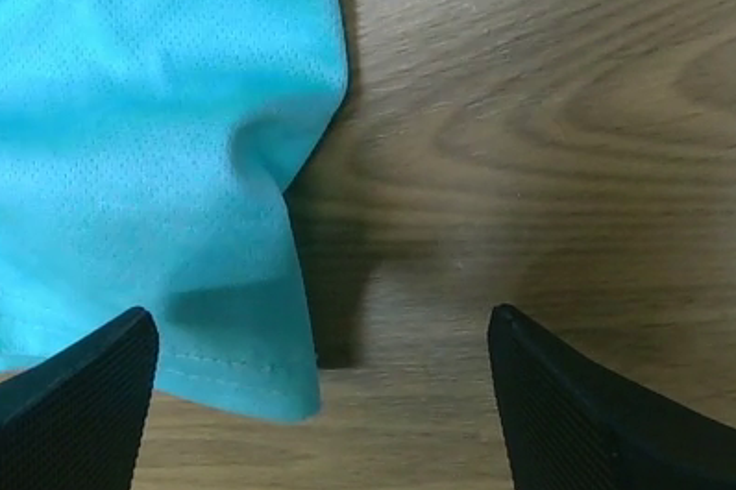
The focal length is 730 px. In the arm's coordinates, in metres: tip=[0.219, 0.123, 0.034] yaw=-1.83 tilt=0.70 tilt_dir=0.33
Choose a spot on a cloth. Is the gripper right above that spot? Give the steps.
Cloth: pixel (49, 54)
Where the gripper would land: (362, 286)
Gap right in the image ~ -0.070 m
Gap up in the image ~ 0.053 m
Image right, in the arm's axes = (cos(yaw), sin(yaw)) = (cos(-1.83), sin(-1.83)) = (-0.256, -0.967)
Image up, in the arm's axes = (-sin(yaw), cos(yaw)) = (0.967, -0.256)
Move = gap right * image right + gap up * image up = -0.070 * (-0.256, -0.967) + 0.053 * (0.967, -0.256) = (0.069, 0.054) m
New position = tip + move = (0.219, 0.123) + (0.069, 0.054) = (0.288, 0.177) m
Distance to move = sqrt(0.069**2 + 0.054**2) = 0.088 m
Lined up (within 0.02 m)? 0.088 >= 0.02, so no
